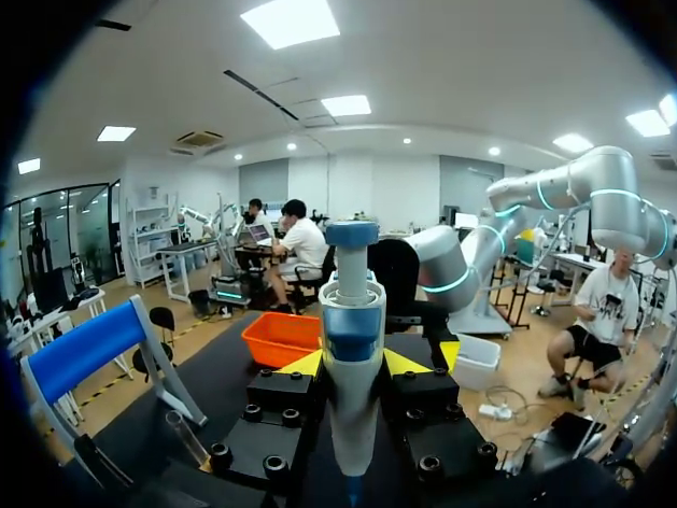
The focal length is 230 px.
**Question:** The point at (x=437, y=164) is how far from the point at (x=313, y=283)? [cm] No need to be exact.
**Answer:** 421 centimeters.

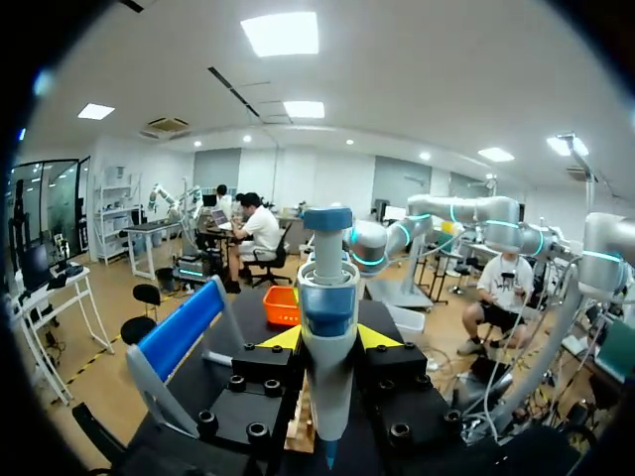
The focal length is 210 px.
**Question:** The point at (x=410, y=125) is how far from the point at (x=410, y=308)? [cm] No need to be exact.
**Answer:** 295 centimeters.

